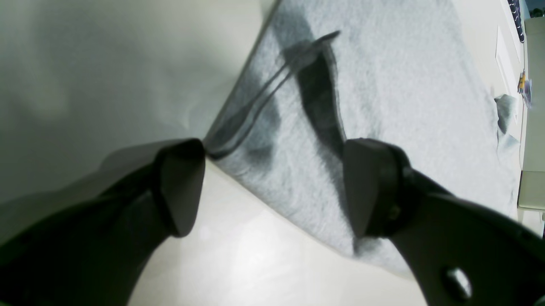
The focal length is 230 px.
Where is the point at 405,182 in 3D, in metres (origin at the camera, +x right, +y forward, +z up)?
(0.039, 0.069, -0.008)

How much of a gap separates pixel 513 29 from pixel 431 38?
2.340 ft

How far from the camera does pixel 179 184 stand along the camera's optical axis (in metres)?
0.081

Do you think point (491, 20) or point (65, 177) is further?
point (491, 20)

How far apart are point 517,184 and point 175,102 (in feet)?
2.816

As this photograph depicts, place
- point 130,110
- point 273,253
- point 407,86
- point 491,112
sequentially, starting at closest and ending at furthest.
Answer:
point 130,110 < point 273,253 < point 407,86 < point 491,112

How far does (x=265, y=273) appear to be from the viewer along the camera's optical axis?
0.474 ft

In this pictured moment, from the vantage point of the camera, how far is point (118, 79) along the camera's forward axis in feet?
0.328

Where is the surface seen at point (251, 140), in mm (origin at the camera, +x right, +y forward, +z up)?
(-15, 134, 9)

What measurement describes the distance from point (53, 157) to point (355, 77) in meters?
0.199

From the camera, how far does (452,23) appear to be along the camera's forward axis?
13.54 inches

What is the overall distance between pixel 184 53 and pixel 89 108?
49 mm

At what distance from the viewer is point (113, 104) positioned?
10.0 cm

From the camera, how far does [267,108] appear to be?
14.2 cm

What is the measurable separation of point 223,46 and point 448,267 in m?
0.134

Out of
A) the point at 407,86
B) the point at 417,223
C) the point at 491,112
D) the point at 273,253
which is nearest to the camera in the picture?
the point at 417,223

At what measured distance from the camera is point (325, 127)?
0.555ft

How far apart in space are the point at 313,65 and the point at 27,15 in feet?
0.467

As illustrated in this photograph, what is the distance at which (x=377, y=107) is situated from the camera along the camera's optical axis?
21.5cm

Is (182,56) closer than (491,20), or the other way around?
(182,56)

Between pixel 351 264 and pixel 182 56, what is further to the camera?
pixel 351 264

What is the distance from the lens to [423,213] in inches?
2.62

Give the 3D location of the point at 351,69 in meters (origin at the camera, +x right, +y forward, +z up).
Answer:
(0.062, 0.192, 0.072)
